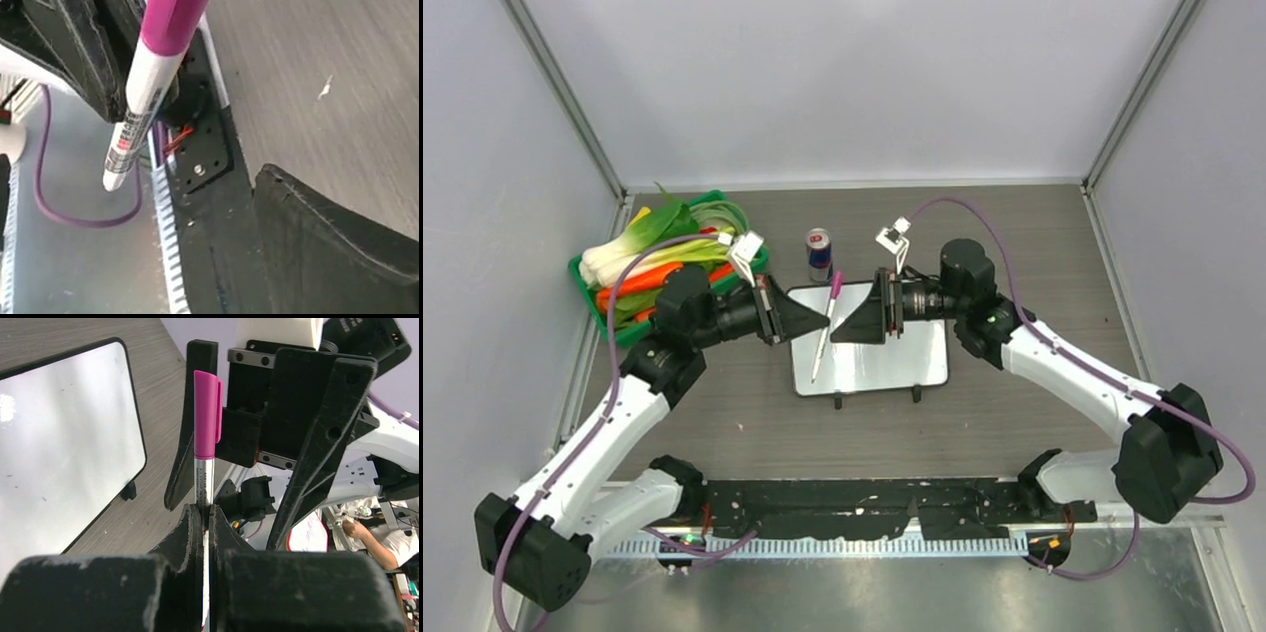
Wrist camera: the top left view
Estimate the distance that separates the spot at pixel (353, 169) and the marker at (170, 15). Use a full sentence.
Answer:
The 3D distance between the spot at pixel (353, 169) and the marker at (170, 15) comes to 341 millimeters.
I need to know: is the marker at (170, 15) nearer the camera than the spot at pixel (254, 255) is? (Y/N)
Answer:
Y
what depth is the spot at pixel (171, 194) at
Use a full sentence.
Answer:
The range from the camera to the spot at pixel (171, 194) is 553 millimeters.
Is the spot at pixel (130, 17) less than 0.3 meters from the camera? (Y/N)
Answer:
Y
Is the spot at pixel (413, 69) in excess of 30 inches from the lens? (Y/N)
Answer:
N
